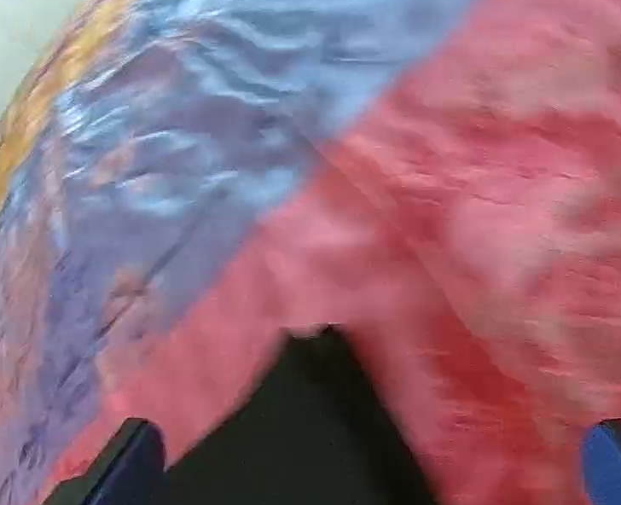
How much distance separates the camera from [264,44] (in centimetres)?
34.2

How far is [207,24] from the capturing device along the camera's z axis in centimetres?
43.9

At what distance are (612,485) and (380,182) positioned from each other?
155 millimetres

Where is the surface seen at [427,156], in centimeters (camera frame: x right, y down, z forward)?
(4.6, -3.8, 20.2)

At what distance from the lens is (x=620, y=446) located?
3.35 inches

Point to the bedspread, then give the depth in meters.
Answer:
[617,200], 0.141 meters

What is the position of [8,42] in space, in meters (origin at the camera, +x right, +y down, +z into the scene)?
(-1.316, -0.897, 1.842)

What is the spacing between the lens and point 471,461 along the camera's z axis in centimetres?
14.9

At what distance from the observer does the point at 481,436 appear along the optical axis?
0.150 m

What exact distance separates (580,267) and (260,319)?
0.457 feet

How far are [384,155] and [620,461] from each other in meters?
0.163

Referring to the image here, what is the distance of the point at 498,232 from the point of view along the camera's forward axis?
0.171 m

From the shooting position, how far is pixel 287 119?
283 mm

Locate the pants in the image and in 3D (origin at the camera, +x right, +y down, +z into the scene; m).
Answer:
(292, 498), at (-0.008, 0.091, 0.179)

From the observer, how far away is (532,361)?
0.485 feet

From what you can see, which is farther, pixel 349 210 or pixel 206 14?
pixel 206 14

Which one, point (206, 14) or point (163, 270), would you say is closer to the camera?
point (163, 270)

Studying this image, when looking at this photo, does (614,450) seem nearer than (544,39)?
Yes

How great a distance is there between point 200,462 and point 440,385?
11.7 centimetres
